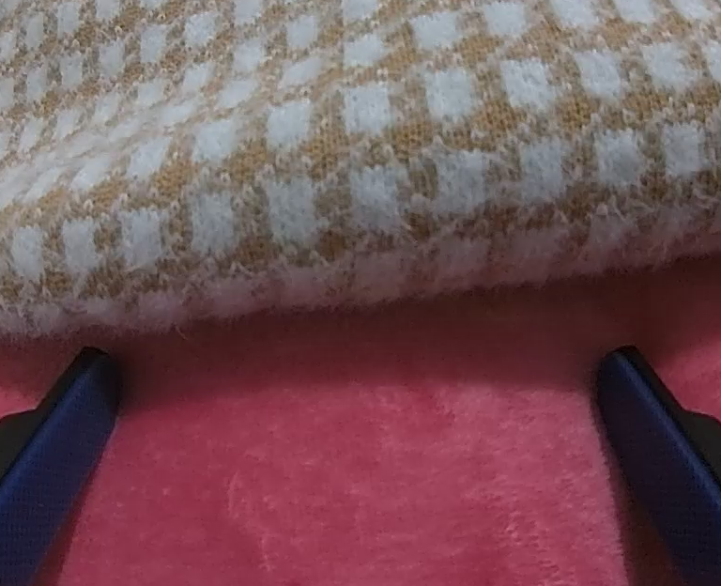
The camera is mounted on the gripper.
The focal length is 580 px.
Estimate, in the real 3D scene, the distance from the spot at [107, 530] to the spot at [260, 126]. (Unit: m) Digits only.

0.076

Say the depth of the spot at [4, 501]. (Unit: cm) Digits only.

6.7

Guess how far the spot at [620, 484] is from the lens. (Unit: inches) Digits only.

3.6

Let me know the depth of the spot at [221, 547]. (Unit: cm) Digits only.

9.1

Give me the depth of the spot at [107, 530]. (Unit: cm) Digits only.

9.1

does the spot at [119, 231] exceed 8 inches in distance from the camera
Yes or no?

no

